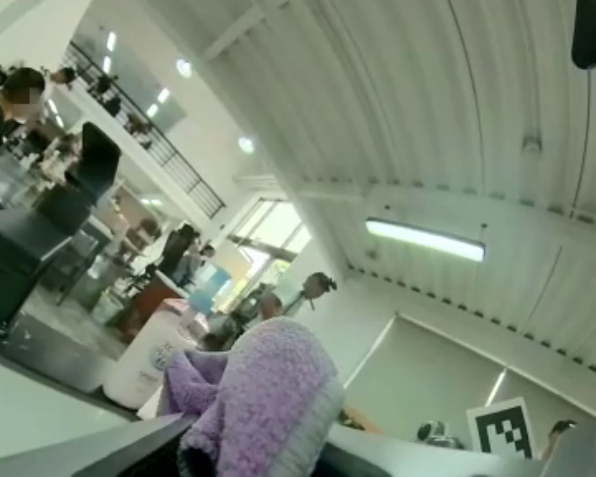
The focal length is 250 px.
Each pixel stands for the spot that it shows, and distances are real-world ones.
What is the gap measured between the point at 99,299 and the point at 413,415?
4.08 meters

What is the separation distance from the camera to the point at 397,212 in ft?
9.91

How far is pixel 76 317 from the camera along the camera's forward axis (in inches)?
57.69

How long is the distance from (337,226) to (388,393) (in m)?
2.56

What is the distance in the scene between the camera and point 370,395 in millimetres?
3289

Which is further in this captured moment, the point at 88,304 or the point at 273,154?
the point at 273,154

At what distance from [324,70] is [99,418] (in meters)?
2.61

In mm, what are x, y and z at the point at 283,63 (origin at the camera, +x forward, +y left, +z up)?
(2267, 50, 1672)

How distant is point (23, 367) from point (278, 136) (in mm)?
3309

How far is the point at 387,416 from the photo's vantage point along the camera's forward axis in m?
3.00

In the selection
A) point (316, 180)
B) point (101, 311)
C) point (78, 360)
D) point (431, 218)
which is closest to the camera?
point (78, 360)

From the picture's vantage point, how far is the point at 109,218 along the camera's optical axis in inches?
80.07

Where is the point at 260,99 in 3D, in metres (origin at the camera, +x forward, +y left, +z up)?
(2.816, 0.361, 1.619)

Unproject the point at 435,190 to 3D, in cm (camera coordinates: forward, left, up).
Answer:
(243.3, -130.8, 47.5)

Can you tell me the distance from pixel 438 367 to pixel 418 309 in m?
0.90

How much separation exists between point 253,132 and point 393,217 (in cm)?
190.2

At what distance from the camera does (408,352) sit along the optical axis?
11.532ft

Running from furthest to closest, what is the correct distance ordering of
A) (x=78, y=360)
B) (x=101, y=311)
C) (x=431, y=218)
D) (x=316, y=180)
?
(x=316, y=180)
(x=431, y=218)
(x=101, y=311)
(x=78, y=360)

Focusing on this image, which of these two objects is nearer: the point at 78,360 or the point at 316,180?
the point at 78,360

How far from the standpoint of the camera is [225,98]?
2639 mm

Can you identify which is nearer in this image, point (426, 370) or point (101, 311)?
point (101, 311)

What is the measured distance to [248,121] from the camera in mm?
2819

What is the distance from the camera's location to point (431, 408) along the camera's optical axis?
9.503 feet
